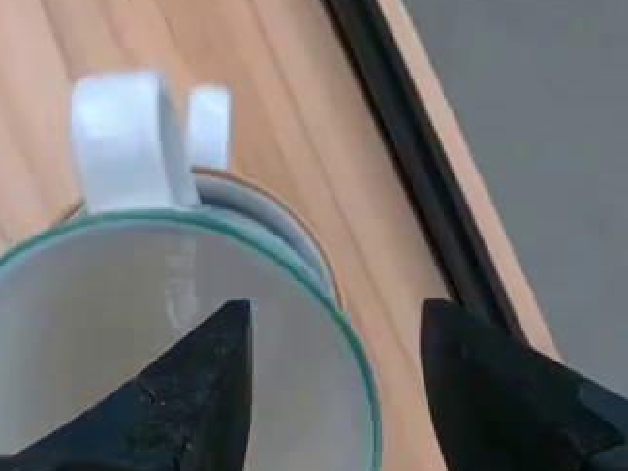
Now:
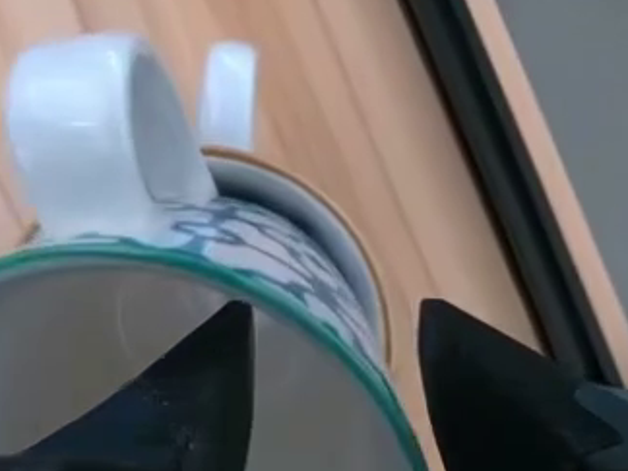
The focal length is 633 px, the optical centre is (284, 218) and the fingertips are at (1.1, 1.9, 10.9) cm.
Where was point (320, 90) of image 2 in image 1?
[280, 129]
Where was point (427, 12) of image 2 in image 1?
[370, 66]
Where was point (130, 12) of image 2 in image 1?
[114, 62]
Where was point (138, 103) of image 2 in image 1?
[162, 126]
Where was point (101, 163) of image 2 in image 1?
[135, 169]
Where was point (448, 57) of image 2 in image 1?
[388, 101]
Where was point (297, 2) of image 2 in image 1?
[260, 56]
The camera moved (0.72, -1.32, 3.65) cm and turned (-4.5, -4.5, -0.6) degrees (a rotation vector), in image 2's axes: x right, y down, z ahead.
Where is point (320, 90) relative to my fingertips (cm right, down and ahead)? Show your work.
Match in image 1: (280, 129)
Lens distortion: small
With the camera's turn undone = (280, 129) rotated by (4.5, 4.5, 0.6) degrees = (331, 78)
Disparity in y = 78 - 90 = -12 px
Pixels from centre = 78 - 218 = -140 px
Depth = (focal length * move down - pixels from centre * move ahead) / disparity = (633 * (-1.32) - (-140) * 3.65) / (-12) = (-835.56 - (-511)) / (-12) = -324.56 / (-12) = 27.0 cm
Right of the camera = (x - centre x) * depth / focal length = (320 - 284) * 27.0 / 633 = 1.5 cm
Down from the camera = (y - centre y) * depth / focal length = (90 - 218) * 27.0 / 633 = -5.5 cm
Offset = (right, down, depth) - fingertips = (1.5, -5.5, 27.0) - (1.1, 1.9, 10.9) = (0.4, -7.4, 16.1) cm
Between the fingers? no
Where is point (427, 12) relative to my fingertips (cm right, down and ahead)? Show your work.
Match in image 1: (370, 66)
Lens distortion: small
With the camera's turn undone = (370, 66) rotated by (4.5, 4.5, 0.6) degrees = (426, 11)
Disparity in x = 426 - 427 = -1 px, too small to triangulate
Depth by eye: about 26.8 cm
Right of the camera = (x - centre x) * depth / focal length = (427 - 284) * 26.8 / 633 = 6.1 cm
Down from the camera = (y - centre y) * depth / focal length = (12 - 218) * 26.8 / 633 = -8.7 cm
Offset = (right, down, depth) - fingertips = (6.1, -8.7, 26.8) - (1.1, 1.9, 10.9) = (5.0, -10.6, 15.9) cm
Between the fingers? no
